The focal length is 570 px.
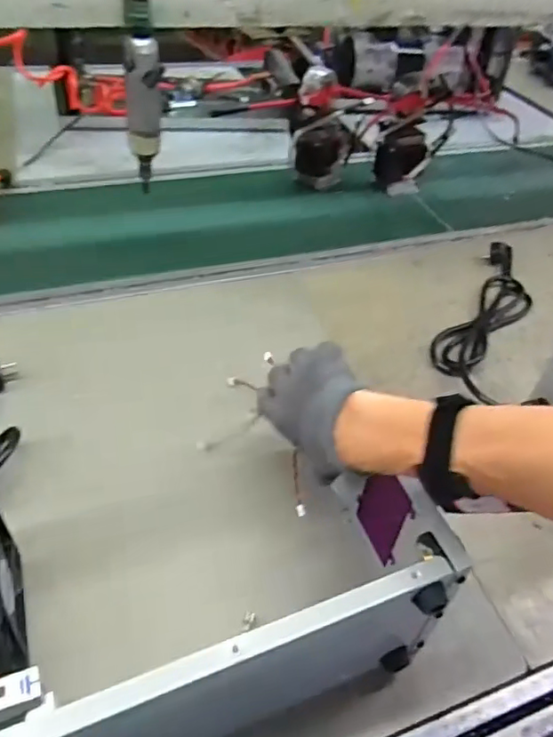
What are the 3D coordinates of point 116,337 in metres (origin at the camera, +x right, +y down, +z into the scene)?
(-0.216, -0.043, 0.769)

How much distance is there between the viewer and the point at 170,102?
131.7cm

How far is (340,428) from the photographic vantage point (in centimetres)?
42.4

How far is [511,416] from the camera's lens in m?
0.34

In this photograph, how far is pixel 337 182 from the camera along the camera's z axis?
3.644 ft

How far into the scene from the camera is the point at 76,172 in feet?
3.73

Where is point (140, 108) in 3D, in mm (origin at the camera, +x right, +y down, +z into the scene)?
(-161, -308, 660)

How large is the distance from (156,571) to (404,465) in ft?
1.03

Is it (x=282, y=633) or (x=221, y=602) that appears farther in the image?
(x=221, y=602)

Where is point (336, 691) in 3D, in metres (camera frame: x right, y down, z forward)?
(0.050, 0.266, 0.487)

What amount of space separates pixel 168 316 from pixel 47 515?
327 millimetres

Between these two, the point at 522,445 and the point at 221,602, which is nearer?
the point at 522,445

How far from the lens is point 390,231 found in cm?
99.9

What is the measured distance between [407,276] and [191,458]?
48.8cm

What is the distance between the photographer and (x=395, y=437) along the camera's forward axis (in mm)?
386

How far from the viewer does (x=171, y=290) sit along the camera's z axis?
863 mm

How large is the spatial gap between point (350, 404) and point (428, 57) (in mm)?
1293

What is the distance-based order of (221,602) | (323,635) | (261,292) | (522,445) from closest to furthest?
(522,445) < (323,635) < (221,602) < (261,292)

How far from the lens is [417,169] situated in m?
1.08

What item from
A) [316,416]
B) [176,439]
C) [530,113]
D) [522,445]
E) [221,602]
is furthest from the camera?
[530,113]

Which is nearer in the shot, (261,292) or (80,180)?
(261,292)

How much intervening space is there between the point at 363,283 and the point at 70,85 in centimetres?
74.0

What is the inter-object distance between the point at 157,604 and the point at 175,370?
284 mm
